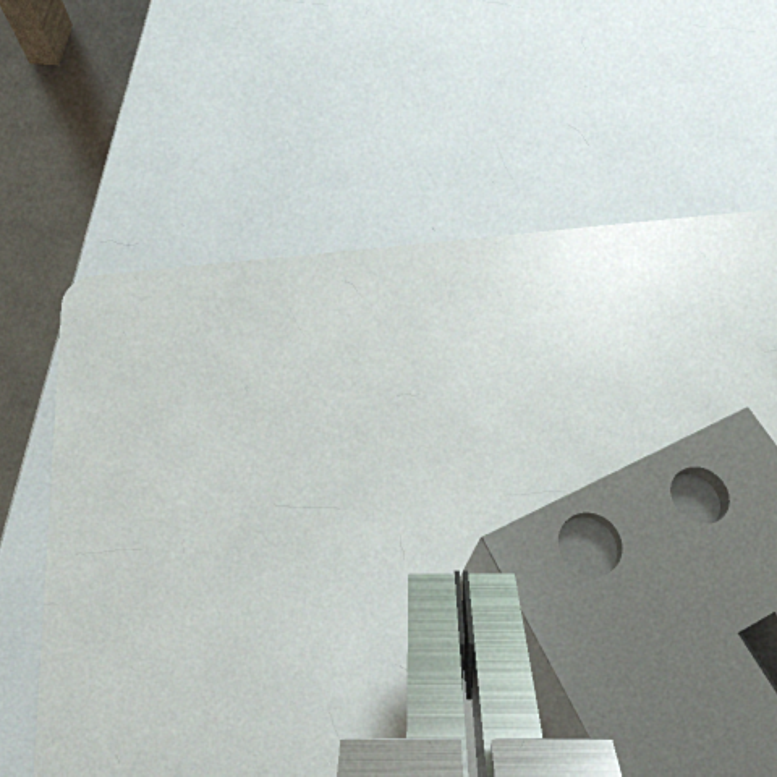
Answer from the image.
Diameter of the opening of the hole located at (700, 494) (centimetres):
2.1 centimeters
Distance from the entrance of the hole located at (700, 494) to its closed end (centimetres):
0.8 centimeters
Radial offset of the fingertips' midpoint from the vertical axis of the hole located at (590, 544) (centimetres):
6.0 centimeters
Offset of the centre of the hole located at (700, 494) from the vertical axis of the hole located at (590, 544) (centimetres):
4.4 centimeters
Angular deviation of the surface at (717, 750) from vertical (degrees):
90°
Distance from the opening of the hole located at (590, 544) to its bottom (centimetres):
0.6 centimeters
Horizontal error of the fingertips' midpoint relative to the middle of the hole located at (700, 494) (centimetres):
10.3 centimeters
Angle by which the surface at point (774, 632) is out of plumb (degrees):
0°
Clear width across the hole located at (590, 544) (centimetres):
2.2 centimeters
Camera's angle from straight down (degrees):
26°
